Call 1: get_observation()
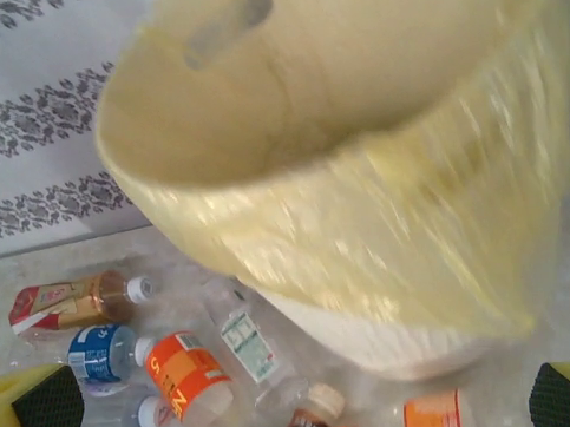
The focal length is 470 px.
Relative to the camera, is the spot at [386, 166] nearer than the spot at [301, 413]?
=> yes
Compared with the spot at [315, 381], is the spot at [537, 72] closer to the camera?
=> yes
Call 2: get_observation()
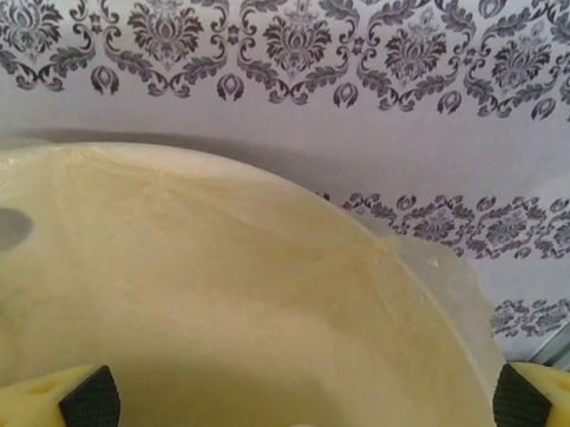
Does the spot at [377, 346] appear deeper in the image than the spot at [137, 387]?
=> no
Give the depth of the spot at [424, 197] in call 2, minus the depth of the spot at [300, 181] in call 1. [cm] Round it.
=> 13 cm
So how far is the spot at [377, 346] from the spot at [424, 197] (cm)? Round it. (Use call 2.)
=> approx. 14 cm
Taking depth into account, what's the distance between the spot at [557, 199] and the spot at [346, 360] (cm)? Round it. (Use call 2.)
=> approx. 21 cm
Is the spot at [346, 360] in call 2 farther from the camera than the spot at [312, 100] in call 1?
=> no
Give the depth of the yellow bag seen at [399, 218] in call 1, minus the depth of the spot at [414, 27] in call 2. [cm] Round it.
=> -5 cm
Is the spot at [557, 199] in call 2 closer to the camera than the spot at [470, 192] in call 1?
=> no
